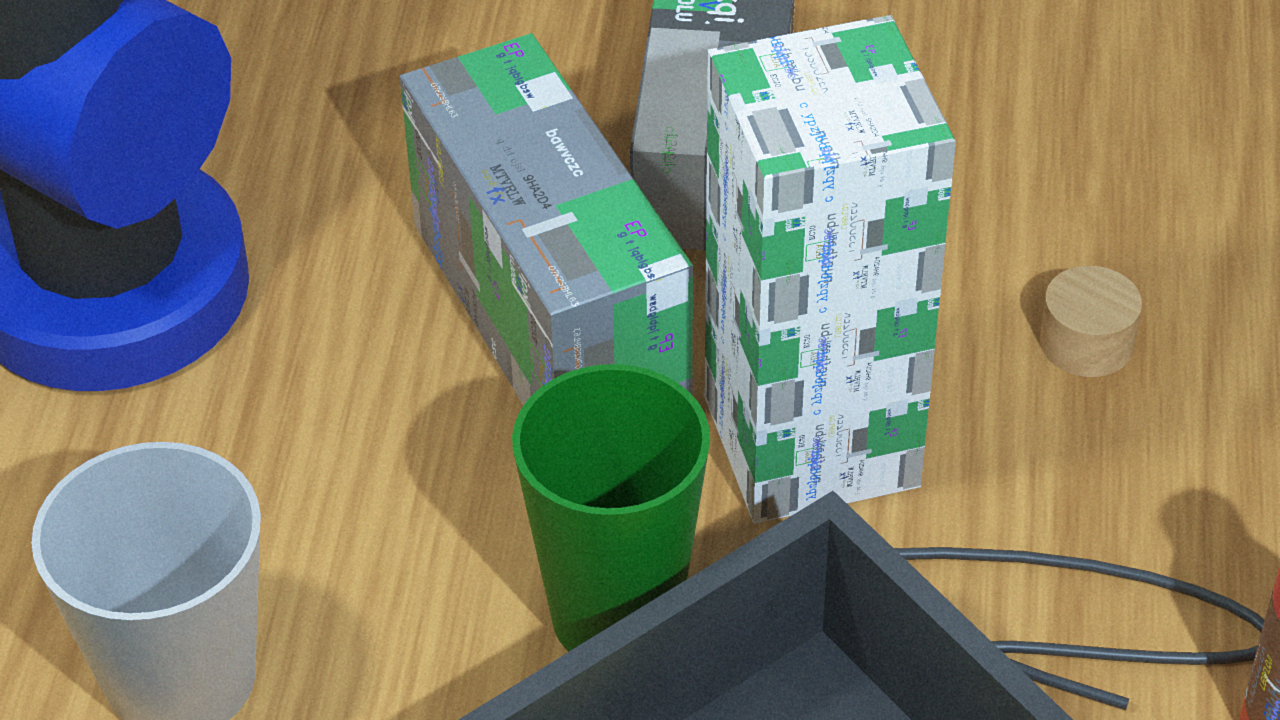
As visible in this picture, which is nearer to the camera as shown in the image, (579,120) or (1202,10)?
(579,120)

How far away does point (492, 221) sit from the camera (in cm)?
113.4

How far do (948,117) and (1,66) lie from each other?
1.513ft

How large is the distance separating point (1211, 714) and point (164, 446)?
1.390 ft

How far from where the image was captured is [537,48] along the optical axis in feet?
3.955

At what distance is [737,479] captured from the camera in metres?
1.157

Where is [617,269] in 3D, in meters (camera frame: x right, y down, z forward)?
(-0.009, -0.037, 1.113)

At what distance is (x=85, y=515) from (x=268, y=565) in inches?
4.01

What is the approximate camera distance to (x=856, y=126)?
1011mm

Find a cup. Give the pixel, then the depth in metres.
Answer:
(610, 464), 1.086 metres

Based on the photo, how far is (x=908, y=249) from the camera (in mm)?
1043

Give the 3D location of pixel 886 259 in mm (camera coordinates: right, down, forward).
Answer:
(94, -39, 1044)

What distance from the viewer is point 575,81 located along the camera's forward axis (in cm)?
133.1

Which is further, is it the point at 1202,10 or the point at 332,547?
the point at 1202,10

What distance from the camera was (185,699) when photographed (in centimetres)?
104.9

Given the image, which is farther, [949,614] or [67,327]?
[67,327]

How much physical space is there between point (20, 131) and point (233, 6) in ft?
0.963

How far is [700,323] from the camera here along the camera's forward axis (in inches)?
48.09
